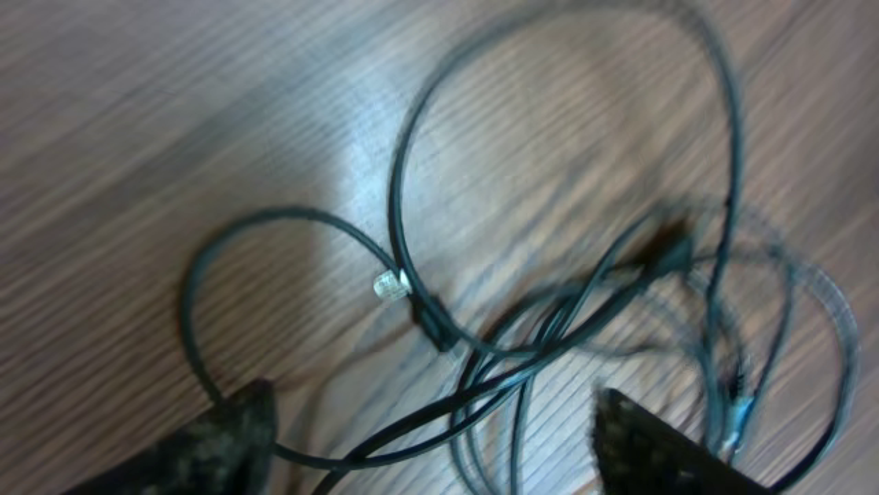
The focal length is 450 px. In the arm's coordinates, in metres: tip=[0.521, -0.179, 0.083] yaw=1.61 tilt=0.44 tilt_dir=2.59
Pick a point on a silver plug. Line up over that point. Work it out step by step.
Silver plug: at (389, 286)
Going straight down, the gripper lands at: (383, 314)
Offset right in the image ≈ 0.001 m
Offset up in the image ≈ 0.011 m
Image right, in the arm's axes = (cos(yaw), sin(yaw)) = (cos(1.61), sin(1.61)) = (-0.039, 0.999)
Image up, in the arm's axes = (-sin(yaw), cos(yaw)) = (-0.999, -0.039)
Move = offset right * image right + offset up * image up = 0.001 * (-0.039, 0.999) + 0.011 * (-0.999, -0.039) = (-0.011, 0.001) m
Goal = tip + move = (0.521, -0.179) + (-0.011, 0.001) = (0.510, -0.178) m
Distance to move = sqrt((-0.011)^2 + 0.001^2) = 0.011 m
Lined up before the move (within 0.02 m)? 0.011 < 0.02, so yes
